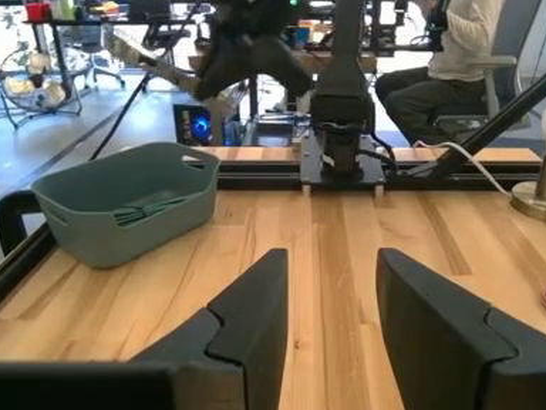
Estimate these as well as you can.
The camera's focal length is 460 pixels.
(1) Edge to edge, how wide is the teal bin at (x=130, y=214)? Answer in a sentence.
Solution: For the teal bin at (x=130, y=214), the width is 20.8cm.
